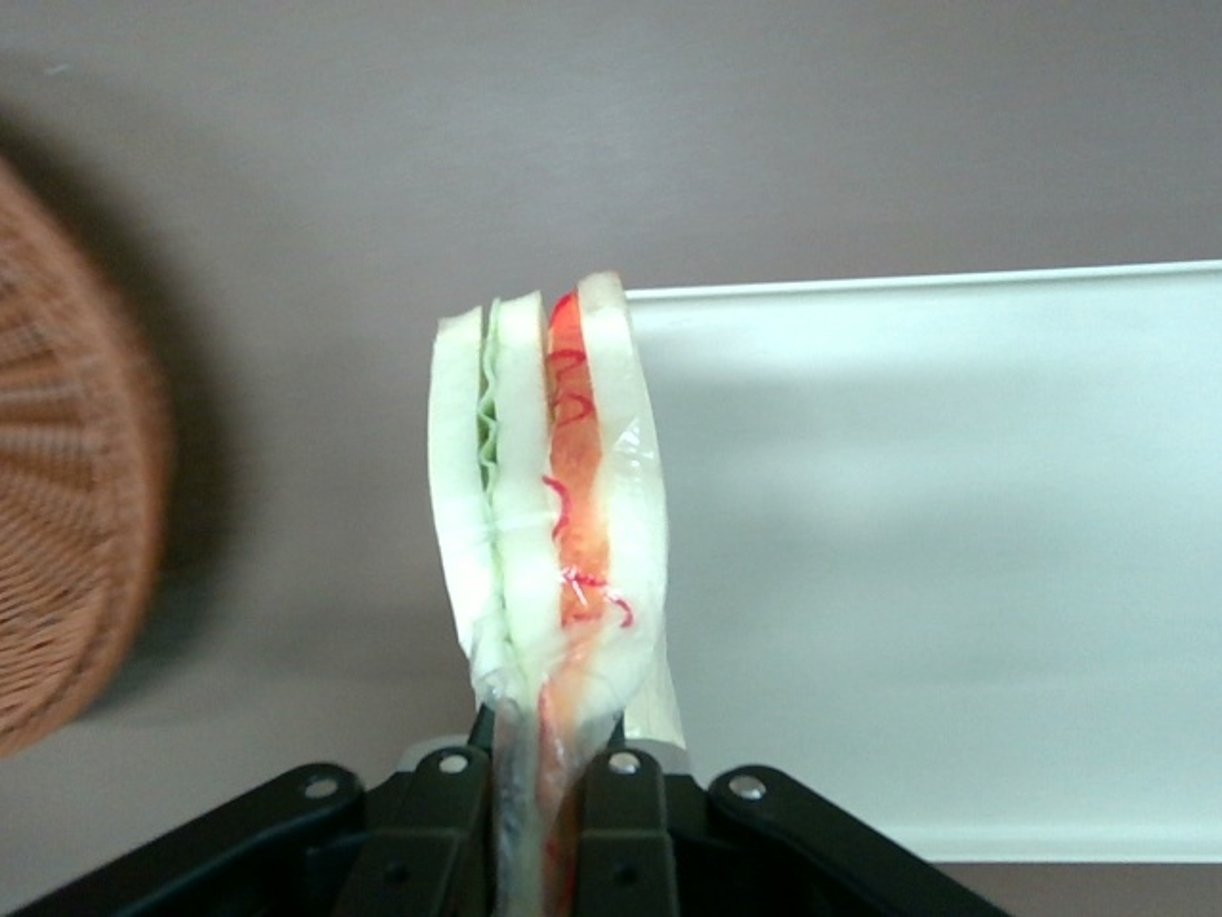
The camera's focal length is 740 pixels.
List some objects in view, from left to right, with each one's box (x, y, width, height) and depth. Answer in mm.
brown wicker basket: [0, 162, 170, 593]; 309 mm
white rectangular tray: [630, 262, 592, 600]; 311 mm

